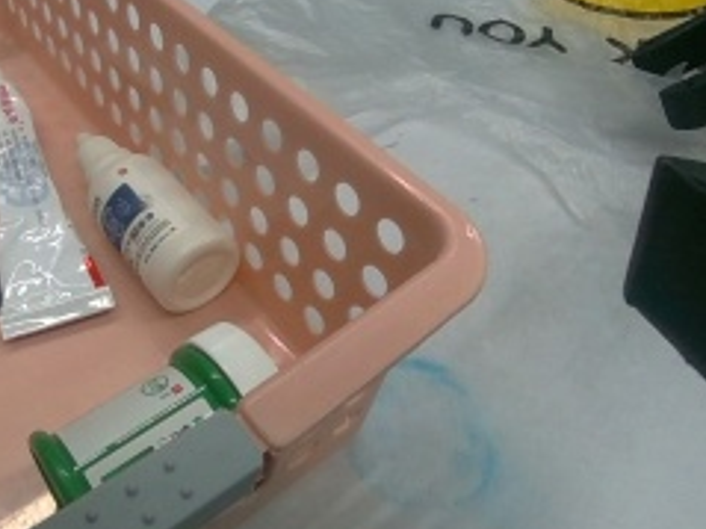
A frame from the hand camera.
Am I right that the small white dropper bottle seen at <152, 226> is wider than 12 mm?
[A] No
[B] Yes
B
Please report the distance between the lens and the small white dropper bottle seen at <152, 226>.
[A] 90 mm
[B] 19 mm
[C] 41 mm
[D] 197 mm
D
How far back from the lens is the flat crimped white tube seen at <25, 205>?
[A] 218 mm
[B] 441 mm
A
